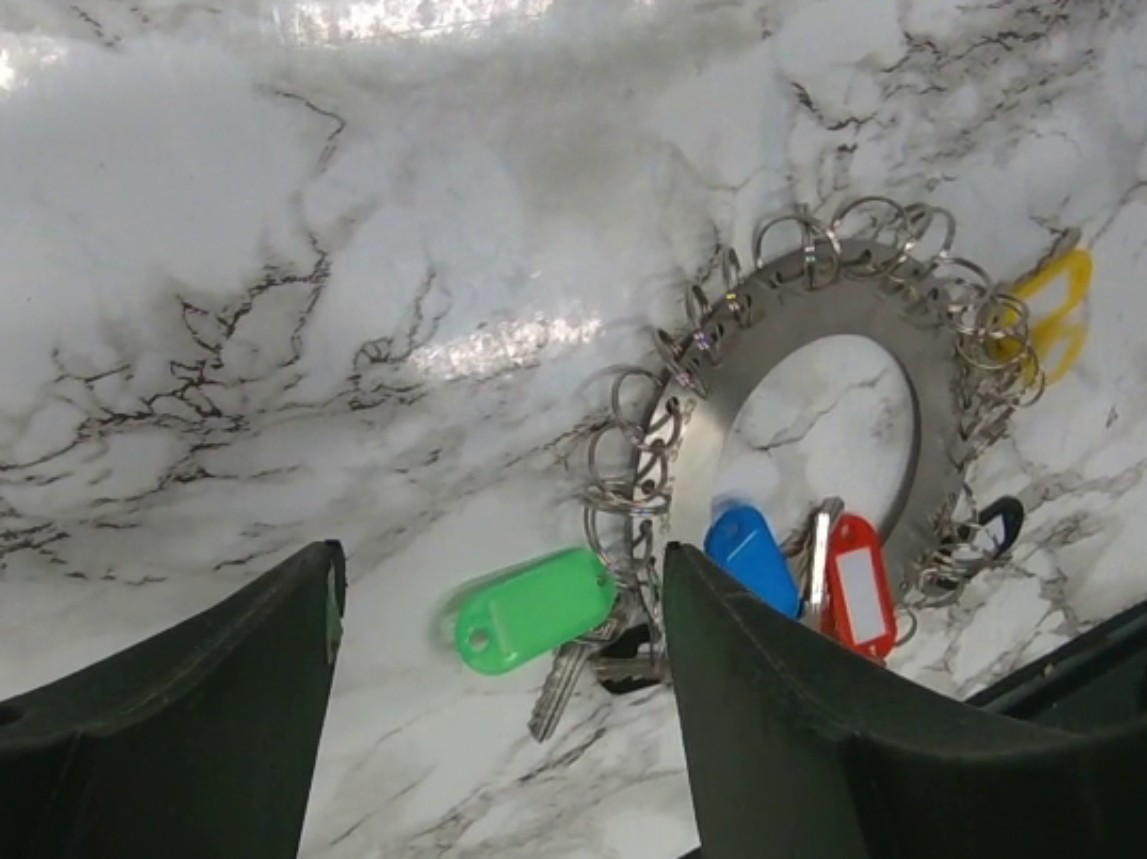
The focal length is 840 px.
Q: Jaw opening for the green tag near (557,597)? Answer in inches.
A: roughly 0.9 inches
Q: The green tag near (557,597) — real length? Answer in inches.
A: Best guess, 1.8 inches.
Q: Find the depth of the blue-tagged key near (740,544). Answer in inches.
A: The blue-tagged key near (740,544) sits about 9.6 inches away.
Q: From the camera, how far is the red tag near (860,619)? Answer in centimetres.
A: Depth: 27.1 centimetres.
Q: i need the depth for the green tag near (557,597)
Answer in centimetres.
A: Close to 22.0 centimetres.
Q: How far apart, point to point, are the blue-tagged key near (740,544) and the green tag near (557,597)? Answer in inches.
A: ~2.4 inches
